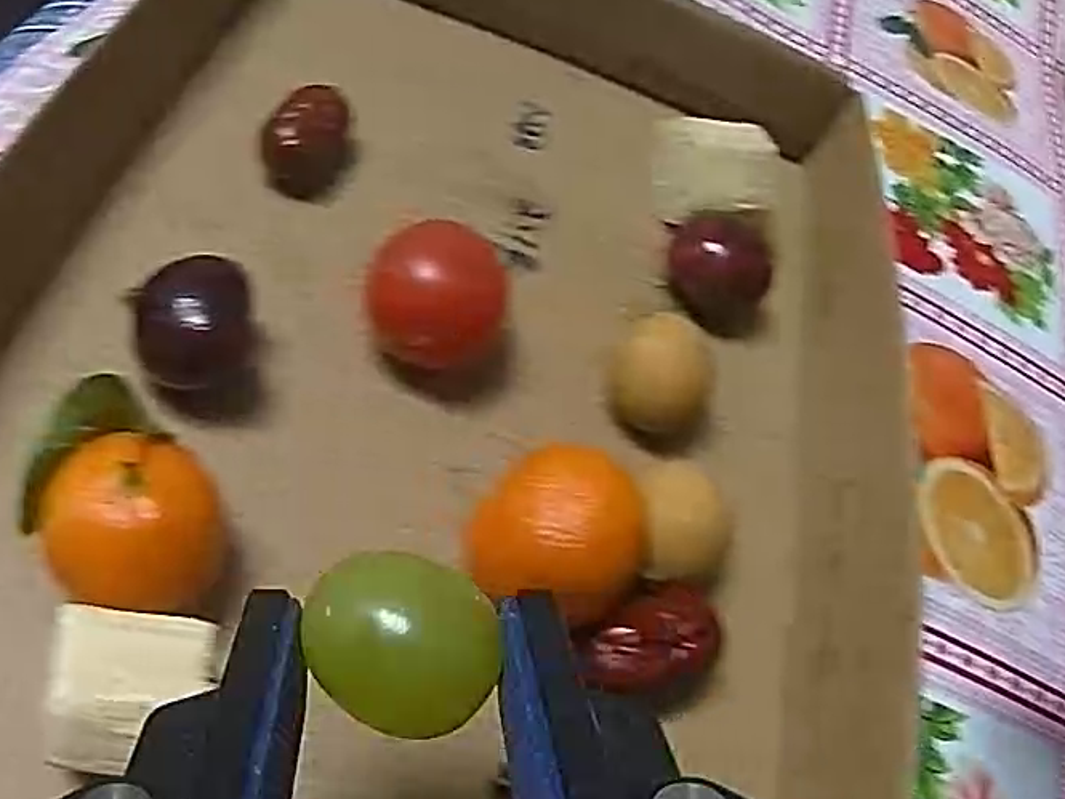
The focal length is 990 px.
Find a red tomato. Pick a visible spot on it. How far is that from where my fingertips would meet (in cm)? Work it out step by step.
Where the fingertips would meet: pixel (395, 621), depth ≈ 13.1 cm
Red tomato: pixel (438, 292), depth ≈ 20.7 cm
Ahead = object depth - fingertip depth = 20.7 - 13.1 = 7.6 cm
Right of the fingertips ≈ 0.9 cm
Down from the fingertips ≈ -5.0 cm
Distance = √(ahead² + right² + down²) = √(7.6² + 0.9² + (-5.0)²) = 9.1 cm
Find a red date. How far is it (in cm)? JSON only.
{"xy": [654, 639], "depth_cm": 18.0}
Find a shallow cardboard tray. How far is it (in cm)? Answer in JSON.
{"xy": [862, 436], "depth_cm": 22.0}
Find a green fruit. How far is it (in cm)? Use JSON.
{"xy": [399, 644], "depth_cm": 11.4}
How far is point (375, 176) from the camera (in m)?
0.260
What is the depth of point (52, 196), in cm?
21.5
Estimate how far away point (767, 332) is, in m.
0.261
